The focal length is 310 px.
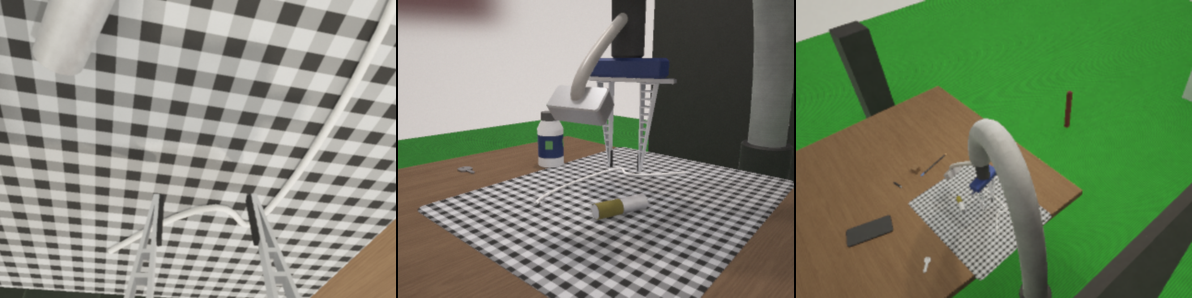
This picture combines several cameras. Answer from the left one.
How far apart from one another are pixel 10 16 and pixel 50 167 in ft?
0.27

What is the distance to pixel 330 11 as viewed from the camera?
11.5 centimetres

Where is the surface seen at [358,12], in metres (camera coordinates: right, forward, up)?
(0.060, 0.116, 0.051)

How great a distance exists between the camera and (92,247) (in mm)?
225

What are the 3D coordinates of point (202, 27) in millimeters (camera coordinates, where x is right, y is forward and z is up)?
(2, 117, 46)

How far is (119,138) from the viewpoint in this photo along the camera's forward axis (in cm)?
15.5

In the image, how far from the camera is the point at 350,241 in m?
0.23

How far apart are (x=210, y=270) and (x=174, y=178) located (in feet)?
0.37

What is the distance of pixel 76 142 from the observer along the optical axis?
15.5cm

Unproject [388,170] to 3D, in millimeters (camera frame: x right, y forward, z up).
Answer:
(106, 178, -12)

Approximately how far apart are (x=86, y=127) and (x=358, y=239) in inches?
7.85

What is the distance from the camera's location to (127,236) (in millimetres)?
216

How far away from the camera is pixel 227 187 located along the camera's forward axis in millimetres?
183

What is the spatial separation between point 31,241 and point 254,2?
208 mm

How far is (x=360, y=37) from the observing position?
123 mm

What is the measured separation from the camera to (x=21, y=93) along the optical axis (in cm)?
13.5
